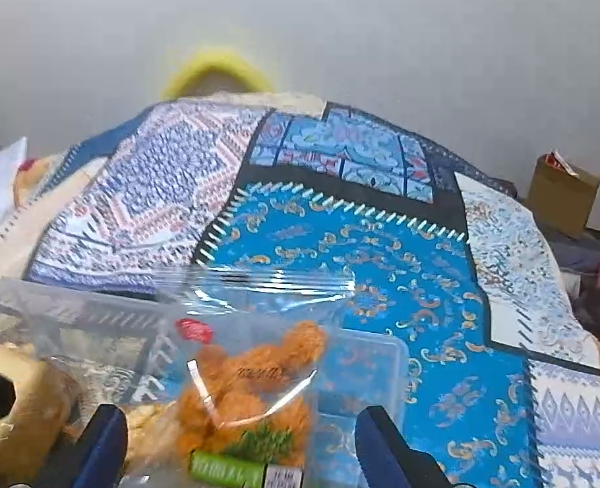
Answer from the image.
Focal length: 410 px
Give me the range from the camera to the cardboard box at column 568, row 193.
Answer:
959 millimetres
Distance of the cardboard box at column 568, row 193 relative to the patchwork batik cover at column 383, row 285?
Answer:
984 millimetres
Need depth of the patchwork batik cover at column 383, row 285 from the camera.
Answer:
289 millimetres
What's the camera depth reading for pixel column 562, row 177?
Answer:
952 millimetres
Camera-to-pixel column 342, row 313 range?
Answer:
268 millimetres
